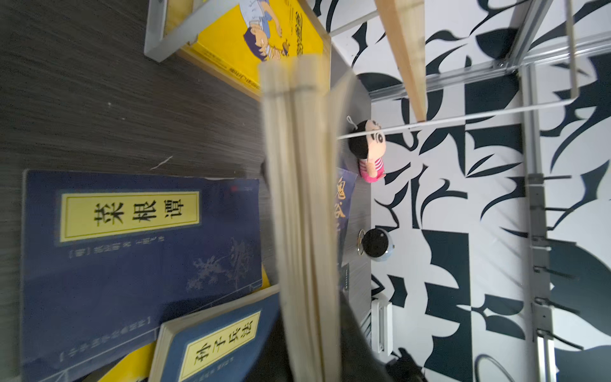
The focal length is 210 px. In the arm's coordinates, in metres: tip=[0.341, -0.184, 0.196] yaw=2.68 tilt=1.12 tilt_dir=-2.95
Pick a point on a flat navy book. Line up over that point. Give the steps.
Flat navy book: at (132, 247)
Spot straight below the gripper: (144, 261)
Error right in the picture ≈ -0.009 m
Error up in the picture ≈ 0.011 m
Picture right, in the arm's axes = (cos(yaw), sin(yaw)) = (cos(2.68), sin(2.68)) = (-0.895, 0.445)
Picture up, in the arm's axes = (-sin(yaw), cos(yaw)) = (-0.445, -0.895)
Move = error right · picture right + error up · picture up = -0.009 · (-0.895, 0.445) + 0.011 · (-0.445, -0.895) = (0.003, -0.014) m
New position = tip + move = (0.341, -0.184) + (0.003, -0.014) = (0.344, -0.198) m
Distance to move = √(0.003² + (-0.014)²) = 0.014 m
Lined up before the move (within 0.02 m)? 0.014 < 0.02, so yes
